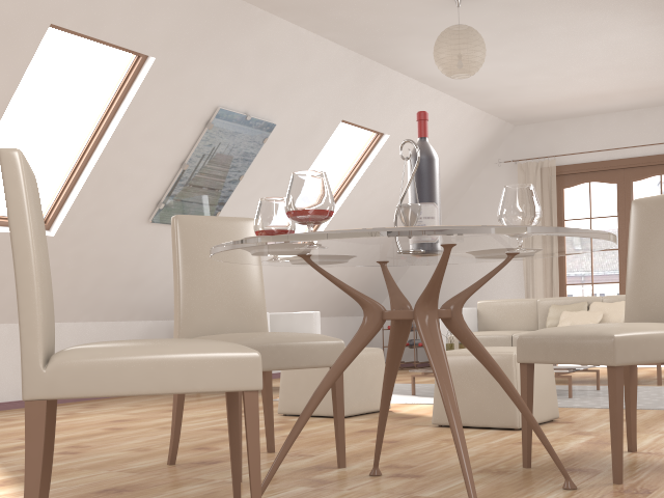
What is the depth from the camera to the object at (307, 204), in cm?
248.3
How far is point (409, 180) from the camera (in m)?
2.733
